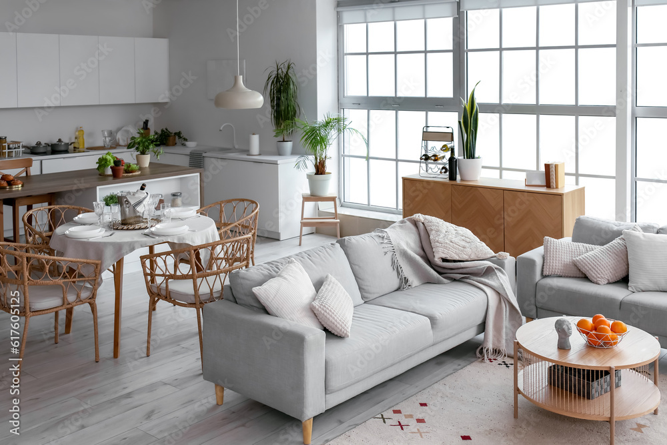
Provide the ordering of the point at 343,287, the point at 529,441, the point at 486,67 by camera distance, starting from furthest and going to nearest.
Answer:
the point at 486,67
the point at 343,287
the point at 529,441

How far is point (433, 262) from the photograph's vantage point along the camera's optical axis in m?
4.71

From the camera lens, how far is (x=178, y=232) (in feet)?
15.0

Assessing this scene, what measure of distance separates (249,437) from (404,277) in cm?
161

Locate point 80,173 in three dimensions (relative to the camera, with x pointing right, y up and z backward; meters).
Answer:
(-2.51, 0.49, -6.79)

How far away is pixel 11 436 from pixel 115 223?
5.53ft

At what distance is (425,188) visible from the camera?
6.66 metres

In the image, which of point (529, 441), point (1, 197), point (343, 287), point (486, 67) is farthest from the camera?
point (486, 67)

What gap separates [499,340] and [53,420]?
8.83 feet

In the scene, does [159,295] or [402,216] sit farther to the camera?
[402,216]

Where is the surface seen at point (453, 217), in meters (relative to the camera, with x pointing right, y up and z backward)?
(1.14, 0.04, -6.50)

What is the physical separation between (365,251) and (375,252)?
0.28 ft

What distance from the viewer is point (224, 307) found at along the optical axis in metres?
3.68

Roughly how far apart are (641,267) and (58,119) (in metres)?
7.15

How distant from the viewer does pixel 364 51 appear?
7742mm

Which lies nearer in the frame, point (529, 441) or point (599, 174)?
point (529, 441)

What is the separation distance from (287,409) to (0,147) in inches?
240

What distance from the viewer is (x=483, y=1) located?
6.58 metres

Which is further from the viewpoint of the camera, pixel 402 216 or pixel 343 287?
pixel 402 216

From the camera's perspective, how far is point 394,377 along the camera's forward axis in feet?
13.4

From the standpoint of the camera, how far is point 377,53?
762 centimetres

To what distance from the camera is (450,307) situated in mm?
4141

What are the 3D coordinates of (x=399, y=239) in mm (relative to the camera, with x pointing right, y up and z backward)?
(453, -120, -4723)
